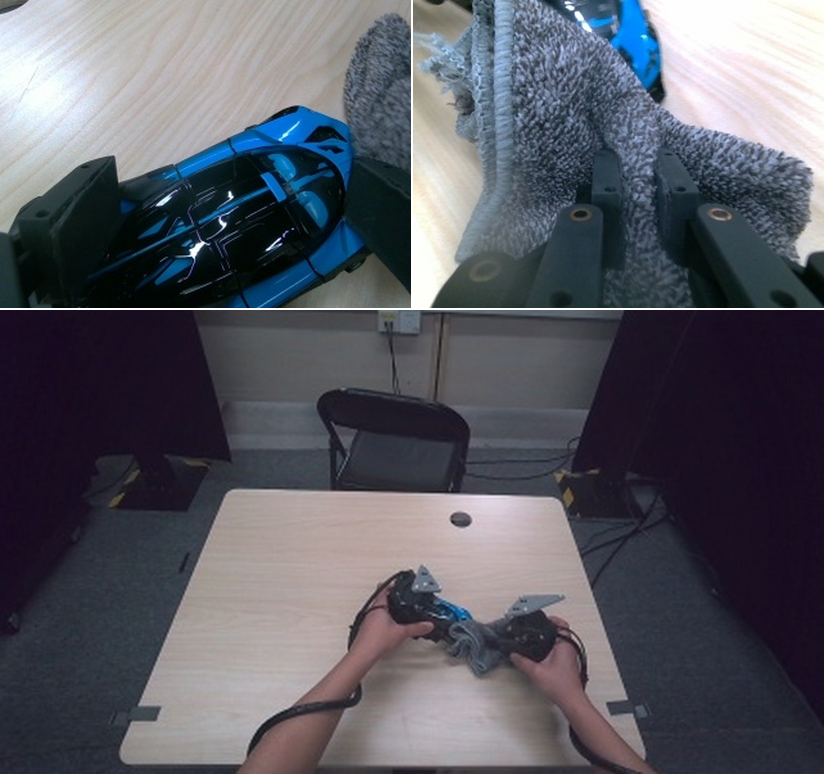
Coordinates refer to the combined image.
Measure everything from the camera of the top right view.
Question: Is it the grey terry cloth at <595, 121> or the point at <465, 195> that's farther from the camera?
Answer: It would be the point at <465, 195>.

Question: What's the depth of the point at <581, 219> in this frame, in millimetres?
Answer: Approximately 64 mm.

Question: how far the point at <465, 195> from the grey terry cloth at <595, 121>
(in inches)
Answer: Somewhere around 3.1 in.

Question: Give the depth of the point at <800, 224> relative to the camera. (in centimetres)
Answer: Its depth is about 8.2 cm.

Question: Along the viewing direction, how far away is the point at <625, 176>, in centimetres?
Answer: It's about 8.3 cm away.

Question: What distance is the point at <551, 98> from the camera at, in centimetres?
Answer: Somewhere near 8.3 cm.

